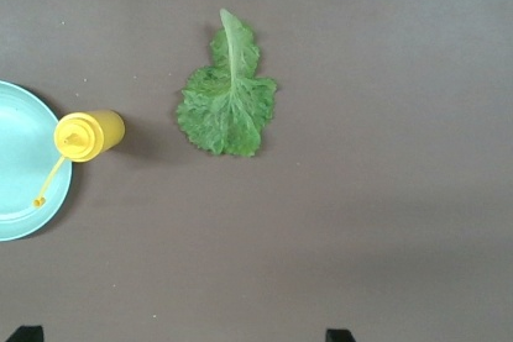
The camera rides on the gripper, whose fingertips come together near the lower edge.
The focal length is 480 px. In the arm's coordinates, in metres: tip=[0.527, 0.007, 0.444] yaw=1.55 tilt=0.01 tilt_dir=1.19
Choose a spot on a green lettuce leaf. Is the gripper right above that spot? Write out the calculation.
Green lettuce leaf: at (224, 111)
Spot straight below the gripper: (205, 171)
Offset right in the image ~ 0.025 m
Offset up in the image ~ 0.075 m
Image right, in the arm's axes = (cos(yaw), sin(yaw)) = (cos(1.55), sin(1.55)) = (0.021, 1.000)
Image up, in the arm's axes = (-sin(yaw), cos(yaw)) = (-1.000, 0.021)
Move = offset right * image right + offset up * image up = 0.025 * (0.021, 1.000) + 0.075 * (-1.000, 0.021) = (-0.074, 0.027) m
Goal = tip + move = (0.527, 0.007) + (-0.074, 0.027) = (0.453, 0.034) m
Length of the move = sqrt((-0.074)**2 + 0.027**2) = 0.079 m
Lined up (within 0.02 m)? 0.079 >= 0.02, so no
